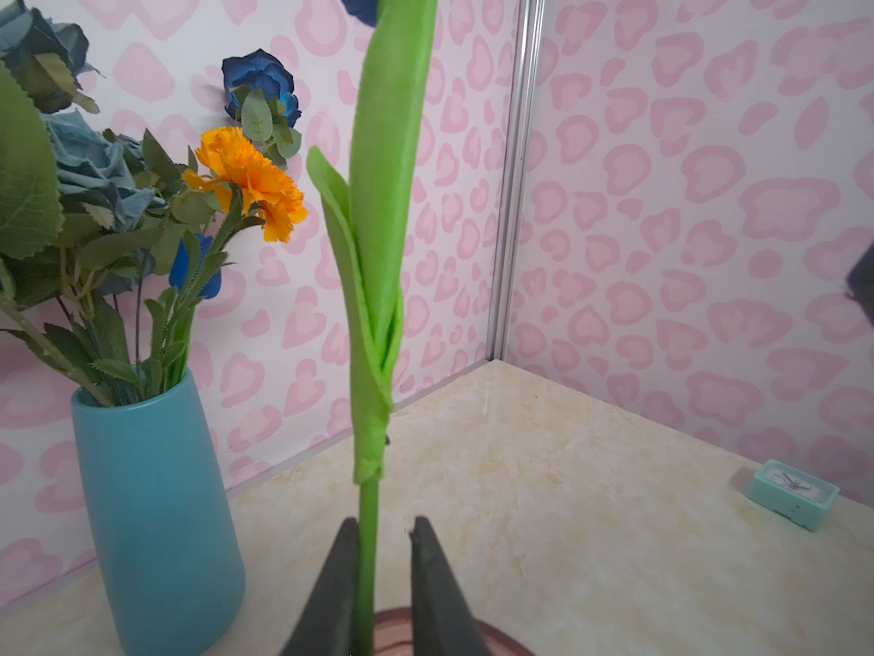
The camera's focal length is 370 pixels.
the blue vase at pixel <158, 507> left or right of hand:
left
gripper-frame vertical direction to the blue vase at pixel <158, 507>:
down
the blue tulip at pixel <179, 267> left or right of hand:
left
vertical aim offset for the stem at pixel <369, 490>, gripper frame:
up 17 millimetres
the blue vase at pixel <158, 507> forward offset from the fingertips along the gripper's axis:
113 millimetres
